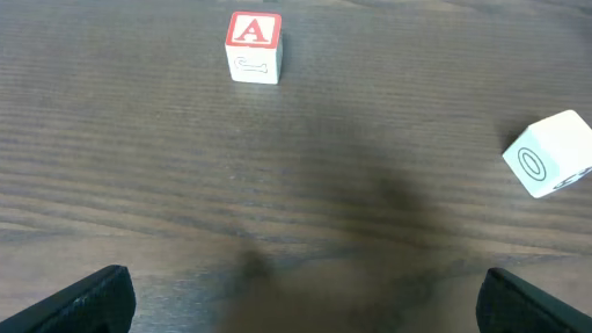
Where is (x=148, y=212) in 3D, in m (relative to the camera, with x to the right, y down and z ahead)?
(-0.076, 0.024, 0.197)

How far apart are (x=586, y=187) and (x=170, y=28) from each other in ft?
0.911

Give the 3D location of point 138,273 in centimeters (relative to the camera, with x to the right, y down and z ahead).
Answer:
(-7.5, 5.1, 18.3)

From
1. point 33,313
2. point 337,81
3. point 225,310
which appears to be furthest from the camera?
point 337,81

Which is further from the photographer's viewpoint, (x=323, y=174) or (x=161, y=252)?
(x=323, y=174)

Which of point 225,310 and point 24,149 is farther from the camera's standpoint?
point 24,149

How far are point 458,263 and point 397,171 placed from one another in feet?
0.185

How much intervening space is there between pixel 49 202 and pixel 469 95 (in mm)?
251

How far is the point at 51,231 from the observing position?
192mm

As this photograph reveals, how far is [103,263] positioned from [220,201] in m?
0.063

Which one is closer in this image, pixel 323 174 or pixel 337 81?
pixel 323 174

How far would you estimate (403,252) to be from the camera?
0.614 ft

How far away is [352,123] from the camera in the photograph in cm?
22.4

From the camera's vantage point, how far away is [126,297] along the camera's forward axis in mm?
96

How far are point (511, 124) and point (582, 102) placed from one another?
54 millimetres

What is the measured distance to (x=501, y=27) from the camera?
0.865 ft

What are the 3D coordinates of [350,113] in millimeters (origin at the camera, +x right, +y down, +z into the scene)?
(33, -33, 227)

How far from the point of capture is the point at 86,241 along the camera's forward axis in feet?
0.624

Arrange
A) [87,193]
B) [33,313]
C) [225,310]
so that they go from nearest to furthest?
1. [33,313]
2. [225,310]
3. [87,193]

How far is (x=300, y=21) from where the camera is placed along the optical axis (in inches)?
10.44

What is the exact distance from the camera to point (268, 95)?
0.233 m

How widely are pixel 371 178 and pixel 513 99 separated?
0.111 meters

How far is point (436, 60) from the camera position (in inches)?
9.76
